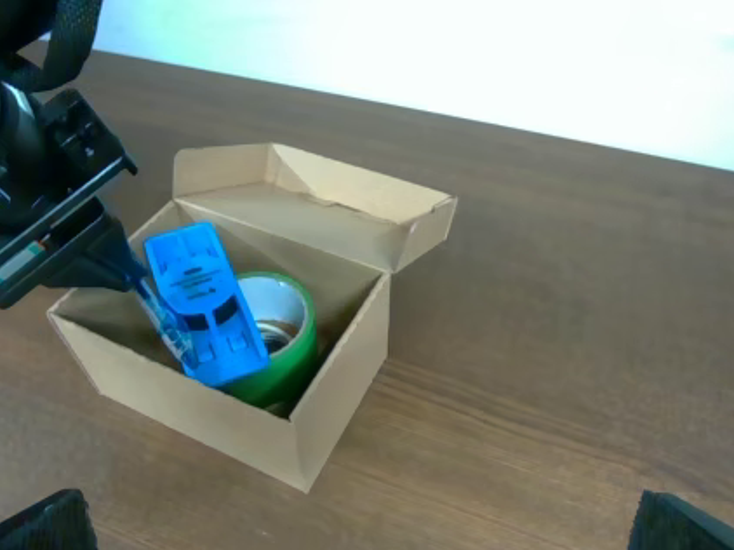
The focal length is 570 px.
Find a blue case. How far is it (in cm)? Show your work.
Position in the image: (223, 357)
Opposite edges: (167, 319), (239, 289)
Size in the image = √((239 - 167)² + (319 - 289)²) = 78 px
True size ≈ 5.1 cm
Distance from the camera = focal length × true size / size in the image = 570 × 5.1 / 78 = 37.3 cm
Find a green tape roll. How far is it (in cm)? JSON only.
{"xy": [280, 305], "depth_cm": 43.1}
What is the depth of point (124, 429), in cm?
43.1
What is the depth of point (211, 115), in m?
0.727
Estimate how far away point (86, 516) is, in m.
0.094
